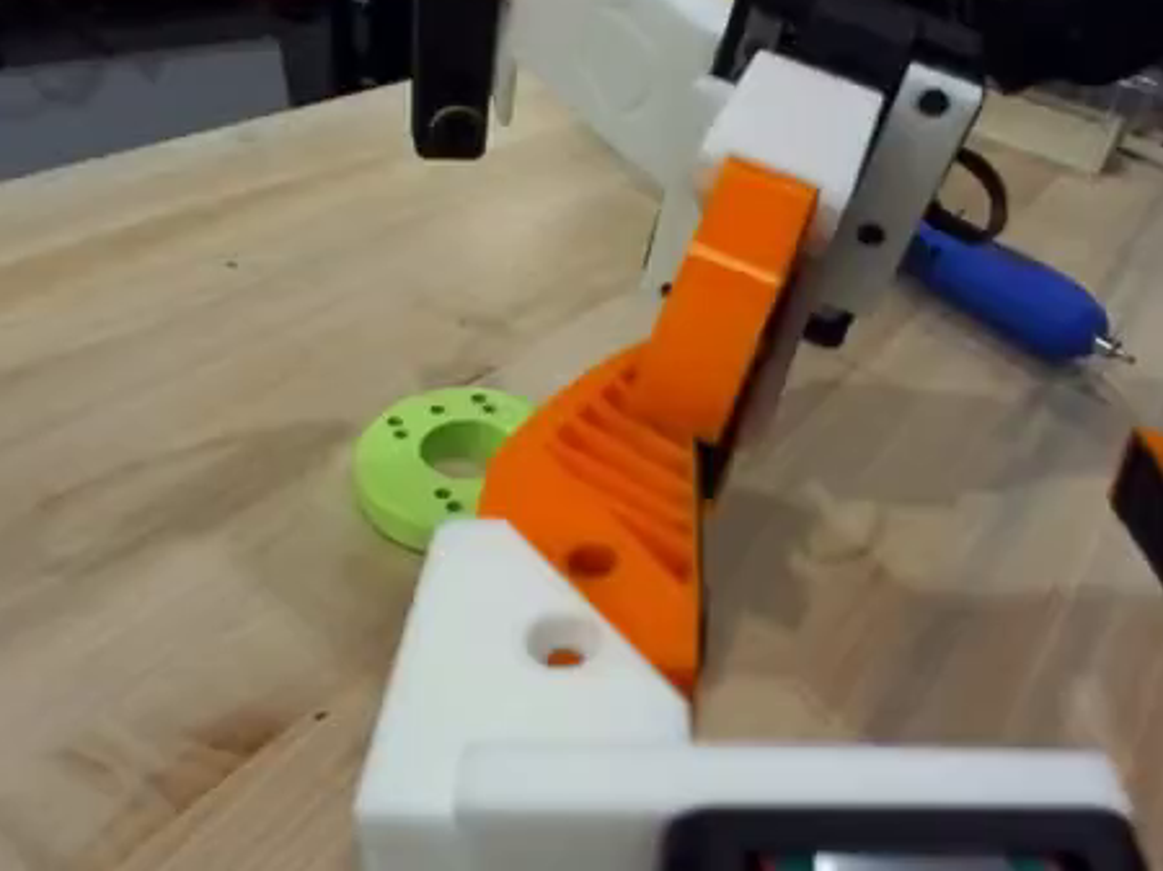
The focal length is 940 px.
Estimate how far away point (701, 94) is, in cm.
25.0
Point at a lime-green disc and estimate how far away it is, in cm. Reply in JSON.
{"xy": [445, 456], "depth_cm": 40.1}
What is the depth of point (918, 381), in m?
0.515
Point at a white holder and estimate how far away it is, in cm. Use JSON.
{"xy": [513, 691], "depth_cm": 10.7}
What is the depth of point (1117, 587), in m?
0.409
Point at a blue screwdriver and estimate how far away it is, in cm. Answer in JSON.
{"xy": [1009, 290], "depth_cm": 54.3}
